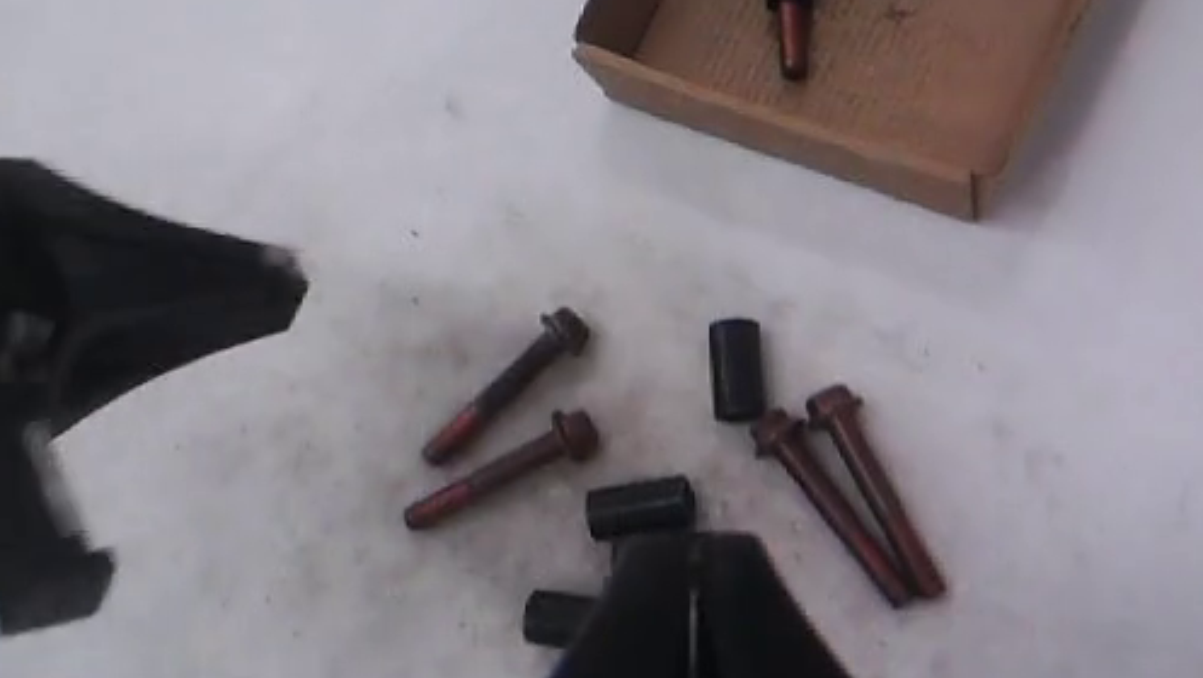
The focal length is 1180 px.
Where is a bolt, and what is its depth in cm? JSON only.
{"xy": [574, 434], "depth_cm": 41.6}
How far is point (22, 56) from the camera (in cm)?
55.2
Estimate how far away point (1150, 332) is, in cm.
39.8
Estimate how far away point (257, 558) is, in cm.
44.3
